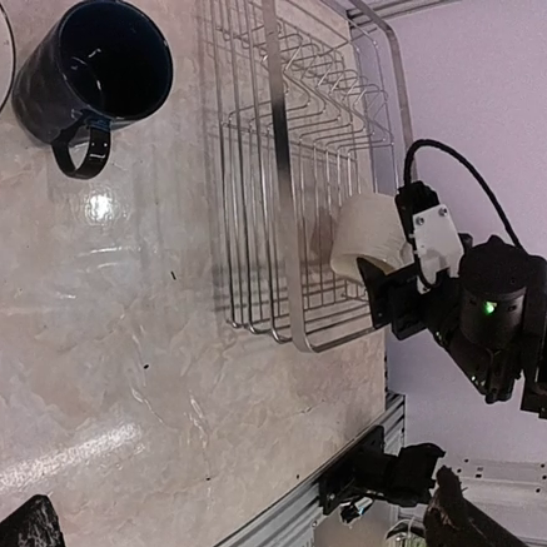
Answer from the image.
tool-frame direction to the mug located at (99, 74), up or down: Up.
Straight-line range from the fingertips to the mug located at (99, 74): 0.329m.
